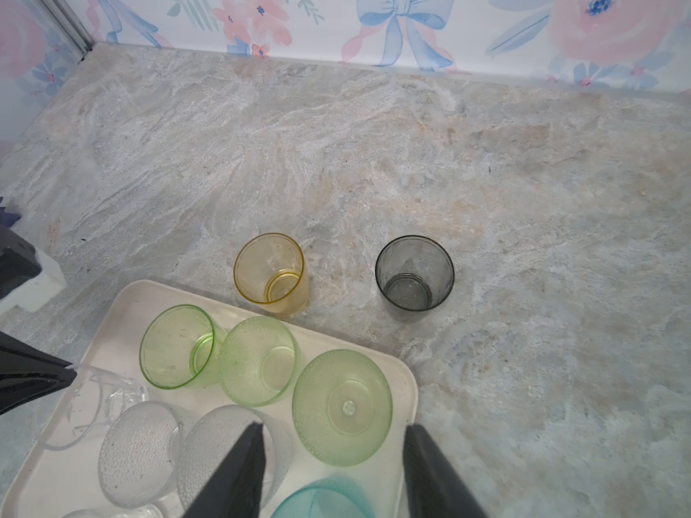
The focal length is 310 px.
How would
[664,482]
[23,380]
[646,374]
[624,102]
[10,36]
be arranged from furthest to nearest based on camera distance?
[10,36]
[624,102]
[646,374]
[664,482]
[23,380]

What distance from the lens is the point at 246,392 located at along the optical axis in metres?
0.27

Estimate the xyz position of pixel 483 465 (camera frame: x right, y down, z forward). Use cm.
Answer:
(13.0, 18.3, 30.2)

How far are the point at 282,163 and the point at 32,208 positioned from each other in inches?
15.92

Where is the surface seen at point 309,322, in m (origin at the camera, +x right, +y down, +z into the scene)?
(-0.044, 0.071, 0.372)

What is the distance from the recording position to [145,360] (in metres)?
0.29

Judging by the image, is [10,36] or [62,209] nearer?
[62,209]

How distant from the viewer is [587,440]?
1.000 feet

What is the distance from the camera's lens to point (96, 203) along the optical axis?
1.556ft

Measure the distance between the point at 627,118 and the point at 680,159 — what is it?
0.08 metres

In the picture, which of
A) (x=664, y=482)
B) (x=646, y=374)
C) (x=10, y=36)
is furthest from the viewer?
(x=10, y=36)

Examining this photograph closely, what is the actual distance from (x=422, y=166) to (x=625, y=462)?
36.4 centimetres

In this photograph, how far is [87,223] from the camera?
46.0cm

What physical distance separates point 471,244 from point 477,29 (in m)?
0.32

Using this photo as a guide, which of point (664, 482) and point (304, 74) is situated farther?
point (304, 74)

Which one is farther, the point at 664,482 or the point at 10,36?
the point at 10,36

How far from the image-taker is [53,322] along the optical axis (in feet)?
1.31

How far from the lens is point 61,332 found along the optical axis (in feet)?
1.29

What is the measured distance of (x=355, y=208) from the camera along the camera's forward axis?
1.414 ft

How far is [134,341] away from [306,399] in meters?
0.26

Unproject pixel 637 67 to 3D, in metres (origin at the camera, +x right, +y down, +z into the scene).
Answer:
(0.419, -0.258, 0.472)

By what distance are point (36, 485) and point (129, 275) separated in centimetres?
22.9

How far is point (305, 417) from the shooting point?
0.785 ft
